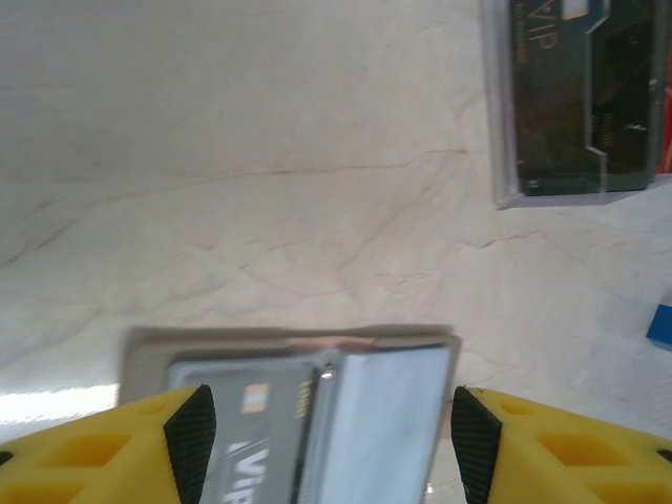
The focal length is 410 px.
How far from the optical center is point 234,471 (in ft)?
0.515

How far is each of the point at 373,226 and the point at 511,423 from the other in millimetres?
119

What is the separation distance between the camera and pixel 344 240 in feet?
0.575

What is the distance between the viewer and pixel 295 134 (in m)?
0.155

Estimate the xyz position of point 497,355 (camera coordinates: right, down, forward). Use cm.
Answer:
(10.0, 6.1, 24.5)

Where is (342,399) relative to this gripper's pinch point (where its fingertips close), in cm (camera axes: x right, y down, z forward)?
(0.5, 2.8, 8.4)

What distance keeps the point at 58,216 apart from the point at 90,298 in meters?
0.027

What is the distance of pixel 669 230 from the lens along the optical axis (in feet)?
1.113

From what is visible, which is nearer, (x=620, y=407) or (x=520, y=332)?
(x=520, y=332)

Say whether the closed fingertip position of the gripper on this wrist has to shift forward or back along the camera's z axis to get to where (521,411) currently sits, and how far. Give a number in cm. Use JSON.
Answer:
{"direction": "back", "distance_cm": 1.7}

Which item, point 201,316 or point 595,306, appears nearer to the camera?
point 201,316

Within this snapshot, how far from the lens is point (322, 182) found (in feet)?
0.541

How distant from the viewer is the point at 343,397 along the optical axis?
0.177 meters

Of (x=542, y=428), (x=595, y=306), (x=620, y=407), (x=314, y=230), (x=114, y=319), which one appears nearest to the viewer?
(x=542, y=428)

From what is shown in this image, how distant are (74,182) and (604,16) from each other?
211mm

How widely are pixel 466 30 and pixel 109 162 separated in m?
0.164

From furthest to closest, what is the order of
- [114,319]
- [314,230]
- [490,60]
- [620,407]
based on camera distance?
[620,407] > [490,60] > [314,230] > [114,319]

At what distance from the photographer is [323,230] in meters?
0.169

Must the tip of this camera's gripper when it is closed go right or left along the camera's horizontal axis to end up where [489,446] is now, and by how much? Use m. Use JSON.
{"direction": "right", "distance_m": 0.028}

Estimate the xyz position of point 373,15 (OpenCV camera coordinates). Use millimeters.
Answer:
(17, -95, 163)

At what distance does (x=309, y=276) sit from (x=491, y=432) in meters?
0.106

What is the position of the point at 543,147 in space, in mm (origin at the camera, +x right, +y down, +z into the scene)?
(104, -52, 200)

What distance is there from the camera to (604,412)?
0.335 meters

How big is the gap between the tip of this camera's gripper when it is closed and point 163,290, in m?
0.078

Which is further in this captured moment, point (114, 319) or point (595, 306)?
point (595, 306)

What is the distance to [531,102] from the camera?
0.197m

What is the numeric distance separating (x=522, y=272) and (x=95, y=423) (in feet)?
0.763
